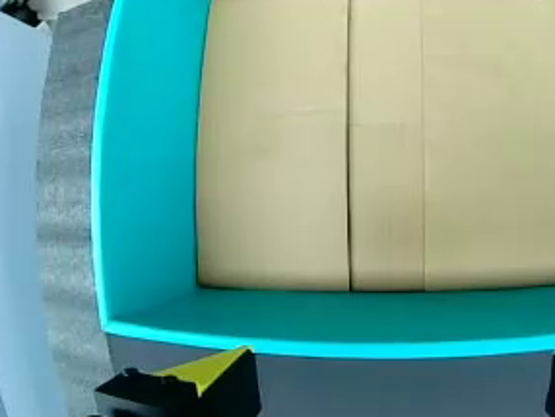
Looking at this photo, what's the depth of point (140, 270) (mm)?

Around 297 millimeters

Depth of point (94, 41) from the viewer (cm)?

Around 44.3 centimeters

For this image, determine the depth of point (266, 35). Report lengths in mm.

Around 363 millimeters

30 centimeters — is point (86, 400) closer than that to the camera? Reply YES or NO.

NO

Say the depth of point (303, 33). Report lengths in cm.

Around 35.1 centimeters

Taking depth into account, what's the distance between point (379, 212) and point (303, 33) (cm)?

Around 17.6 centimeters

